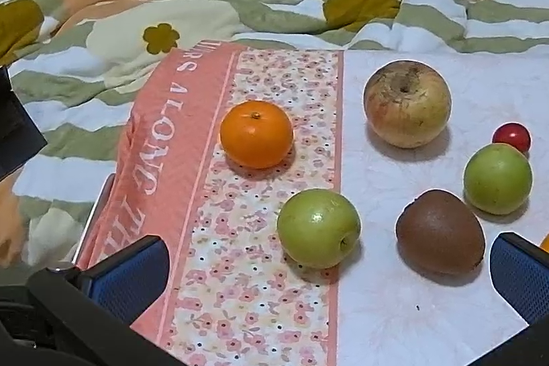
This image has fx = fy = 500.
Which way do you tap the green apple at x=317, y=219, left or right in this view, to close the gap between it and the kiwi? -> right
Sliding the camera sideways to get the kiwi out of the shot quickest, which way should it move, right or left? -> left
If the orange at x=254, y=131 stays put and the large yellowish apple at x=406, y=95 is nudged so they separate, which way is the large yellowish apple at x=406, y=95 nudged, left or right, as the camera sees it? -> right
